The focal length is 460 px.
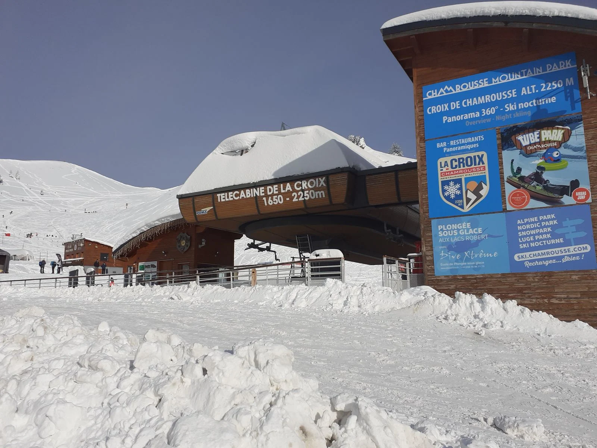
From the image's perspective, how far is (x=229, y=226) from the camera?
24.8 meters

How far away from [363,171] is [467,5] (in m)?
7.48

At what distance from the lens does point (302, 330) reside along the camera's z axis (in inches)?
389

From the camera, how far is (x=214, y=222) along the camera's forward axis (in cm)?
2377

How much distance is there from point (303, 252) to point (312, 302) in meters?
12.0

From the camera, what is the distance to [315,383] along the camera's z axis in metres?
4.62

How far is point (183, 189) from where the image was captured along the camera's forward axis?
24.0 meters

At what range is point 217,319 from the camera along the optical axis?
11.5 metres

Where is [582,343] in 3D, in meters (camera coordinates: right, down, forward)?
(5.80, 2.45, 9.46)

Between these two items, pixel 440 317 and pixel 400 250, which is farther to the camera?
pixel 400 250

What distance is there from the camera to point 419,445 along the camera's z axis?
391cm

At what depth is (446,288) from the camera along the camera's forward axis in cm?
1351

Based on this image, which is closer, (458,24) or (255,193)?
(458,24)

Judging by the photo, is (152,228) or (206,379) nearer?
(206,379)

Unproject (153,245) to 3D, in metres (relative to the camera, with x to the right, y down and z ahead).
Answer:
(-9.40, 1.40, 30.09)

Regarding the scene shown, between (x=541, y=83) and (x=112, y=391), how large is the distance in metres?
13.4

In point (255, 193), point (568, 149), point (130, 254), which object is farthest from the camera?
point (130, 254)

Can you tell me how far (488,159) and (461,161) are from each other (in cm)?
75

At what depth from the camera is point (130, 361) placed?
5.13 meters

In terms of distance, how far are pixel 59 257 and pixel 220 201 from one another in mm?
29465

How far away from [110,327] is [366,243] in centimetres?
2023

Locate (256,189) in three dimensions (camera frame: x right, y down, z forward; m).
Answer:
(-1.91, -1.59, 21.30)

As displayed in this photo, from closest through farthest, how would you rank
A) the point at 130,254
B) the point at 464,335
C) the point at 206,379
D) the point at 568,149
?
the point at 206,379, the point at 464,335, the point at 568,149, the point at 130,254
